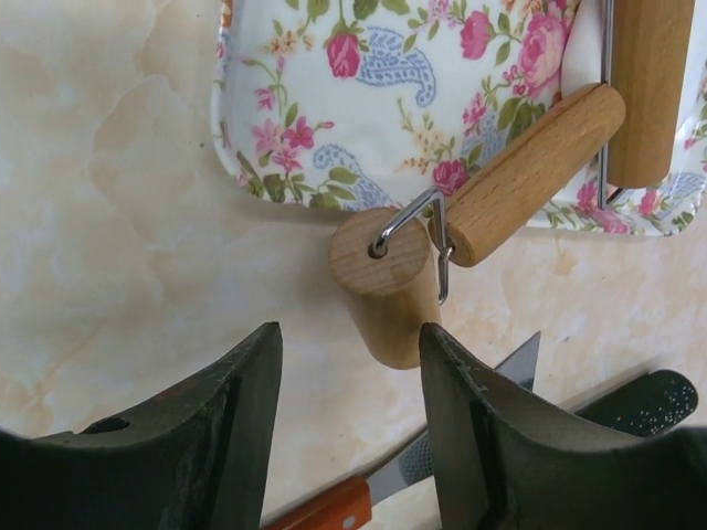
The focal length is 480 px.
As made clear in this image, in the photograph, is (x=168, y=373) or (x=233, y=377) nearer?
(x=233, y=377)

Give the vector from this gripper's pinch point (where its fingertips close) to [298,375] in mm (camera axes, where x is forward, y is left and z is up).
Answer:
(43, 21, -23)

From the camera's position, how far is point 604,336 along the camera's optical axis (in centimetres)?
32.0

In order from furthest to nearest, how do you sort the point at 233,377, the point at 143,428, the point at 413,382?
the point at 413,382 > the point at 233,377 > the point at 143,428

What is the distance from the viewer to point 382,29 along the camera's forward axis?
0.15m

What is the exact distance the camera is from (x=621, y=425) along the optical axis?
32.5 centimetres

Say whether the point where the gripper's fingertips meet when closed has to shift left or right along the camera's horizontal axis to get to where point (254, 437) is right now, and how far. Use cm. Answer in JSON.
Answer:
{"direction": "left", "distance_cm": 2.2}

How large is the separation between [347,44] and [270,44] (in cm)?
2.6

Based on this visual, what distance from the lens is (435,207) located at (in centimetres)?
14.2

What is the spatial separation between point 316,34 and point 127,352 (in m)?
0.12

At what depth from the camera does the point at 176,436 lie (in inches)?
2.62

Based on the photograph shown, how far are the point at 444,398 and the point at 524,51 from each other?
147mm

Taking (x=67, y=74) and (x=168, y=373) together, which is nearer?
(x=67, y=74)

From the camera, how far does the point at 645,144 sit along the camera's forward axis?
0.20m

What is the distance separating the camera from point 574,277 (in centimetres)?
27.3

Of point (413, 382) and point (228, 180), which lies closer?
point (228, 180)

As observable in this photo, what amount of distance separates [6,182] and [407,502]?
0.24 meters

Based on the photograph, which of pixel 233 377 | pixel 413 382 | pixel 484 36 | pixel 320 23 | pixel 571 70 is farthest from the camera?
pixel 413 382

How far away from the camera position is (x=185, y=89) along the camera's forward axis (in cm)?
13.3

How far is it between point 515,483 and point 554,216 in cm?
18.2

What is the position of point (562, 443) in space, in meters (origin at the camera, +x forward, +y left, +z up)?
(0.061, -0.027, -0.023)

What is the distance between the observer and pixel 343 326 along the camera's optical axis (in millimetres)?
195

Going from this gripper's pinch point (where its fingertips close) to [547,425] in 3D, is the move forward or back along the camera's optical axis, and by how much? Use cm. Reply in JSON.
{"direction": "back", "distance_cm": 7.6}

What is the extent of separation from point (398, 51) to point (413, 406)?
163 mm

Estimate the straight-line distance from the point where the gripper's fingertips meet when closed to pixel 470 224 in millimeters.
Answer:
53

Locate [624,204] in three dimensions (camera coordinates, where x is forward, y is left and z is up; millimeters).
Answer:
(270, -156, 35)

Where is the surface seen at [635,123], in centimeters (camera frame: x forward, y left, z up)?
(19.6, -11.8, 5.9)
